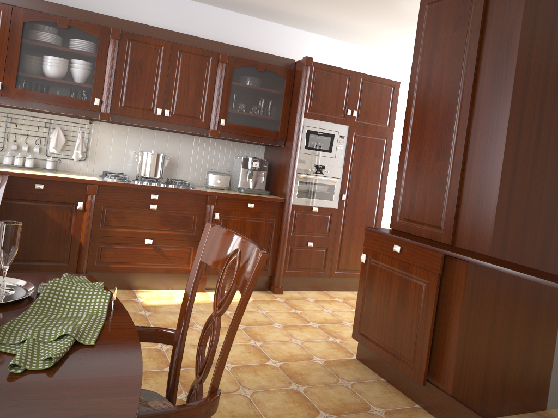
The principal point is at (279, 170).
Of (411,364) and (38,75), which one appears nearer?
(411,364)

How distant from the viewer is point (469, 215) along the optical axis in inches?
94.9

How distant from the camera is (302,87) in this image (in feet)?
13.4

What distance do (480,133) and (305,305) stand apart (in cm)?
209

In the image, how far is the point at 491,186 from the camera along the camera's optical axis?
2311 millimetres

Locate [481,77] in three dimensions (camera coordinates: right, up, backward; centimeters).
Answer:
(103, 47, -244)

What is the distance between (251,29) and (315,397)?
3.31m

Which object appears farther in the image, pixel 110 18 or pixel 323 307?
pixel 323 307

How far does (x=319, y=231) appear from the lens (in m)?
4.32

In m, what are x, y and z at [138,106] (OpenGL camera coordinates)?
(-1.08, 0.49, -3.70)

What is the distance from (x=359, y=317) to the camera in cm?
282

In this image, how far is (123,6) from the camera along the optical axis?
4051mm

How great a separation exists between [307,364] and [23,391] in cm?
227

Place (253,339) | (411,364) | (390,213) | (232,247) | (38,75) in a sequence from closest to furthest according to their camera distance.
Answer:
(232,247) → (411,364) → (253,339) → (38,75) → (390,213)

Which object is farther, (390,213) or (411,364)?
(390,213)

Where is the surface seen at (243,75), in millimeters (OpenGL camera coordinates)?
(-295, 796, -4049)

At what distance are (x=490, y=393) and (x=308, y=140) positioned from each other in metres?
2.44

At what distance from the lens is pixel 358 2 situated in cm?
380

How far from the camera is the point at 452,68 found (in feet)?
8.53

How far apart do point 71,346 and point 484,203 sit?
6.73 ft

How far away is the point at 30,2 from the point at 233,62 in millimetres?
1522

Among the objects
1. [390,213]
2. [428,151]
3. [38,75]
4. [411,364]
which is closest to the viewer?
[411,364]

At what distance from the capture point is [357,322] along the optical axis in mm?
2828
